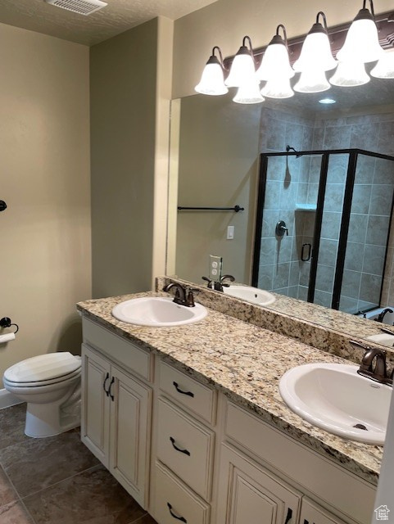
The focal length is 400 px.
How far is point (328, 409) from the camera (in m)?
1.342
